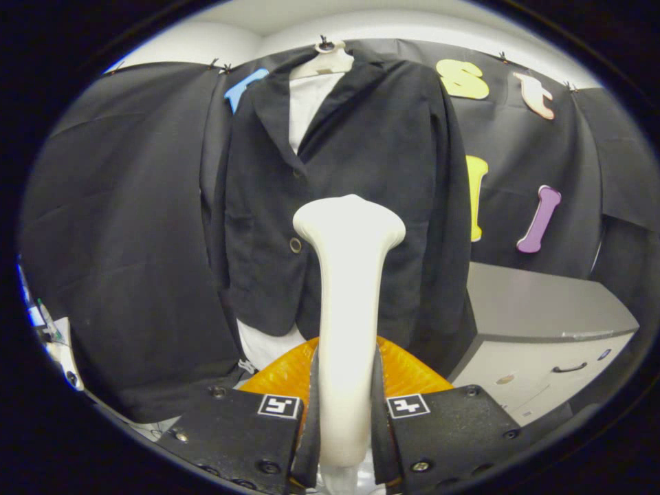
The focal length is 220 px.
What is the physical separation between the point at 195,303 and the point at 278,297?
82.2 cm

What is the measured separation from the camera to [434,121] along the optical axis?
255 mm

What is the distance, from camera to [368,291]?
12.8cm

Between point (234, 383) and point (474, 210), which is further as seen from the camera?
point (234, 383)

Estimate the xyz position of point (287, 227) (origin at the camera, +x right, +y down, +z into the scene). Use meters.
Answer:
(-0.065, -0.035, 0.336)

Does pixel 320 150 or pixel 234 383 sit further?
pixel 234 383

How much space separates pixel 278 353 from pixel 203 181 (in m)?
0.88

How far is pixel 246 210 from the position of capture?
14.30 inches

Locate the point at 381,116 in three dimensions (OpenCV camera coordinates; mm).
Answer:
(70, -221, 263)

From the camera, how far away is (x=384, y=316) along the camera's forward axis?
0.972ft

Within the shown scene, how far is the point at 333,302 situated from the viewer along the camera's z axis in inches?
4.97

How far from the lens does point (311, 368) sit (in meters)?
0.10

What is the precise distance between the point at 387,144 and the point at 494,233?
1.967 feet

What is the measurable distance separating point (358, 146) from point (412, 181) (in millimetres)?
96

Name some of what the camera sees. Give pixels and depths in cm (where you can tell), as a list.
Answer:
- button (295, 245): 33.4 cm
- white shirt (305, 103): 29.8 cm
- hanger (326, 62)
- garment steamer (348, 275): 13.1 cm
- jacket (350, 144): 28.4 cm
- grey cabinet (542, 309)

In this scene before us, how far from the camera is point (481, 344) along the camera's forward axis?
217 mm

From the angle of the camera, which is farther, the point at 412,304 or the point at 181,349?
the point at 181,349

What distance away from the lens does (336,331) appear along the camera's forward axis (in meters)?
0.12
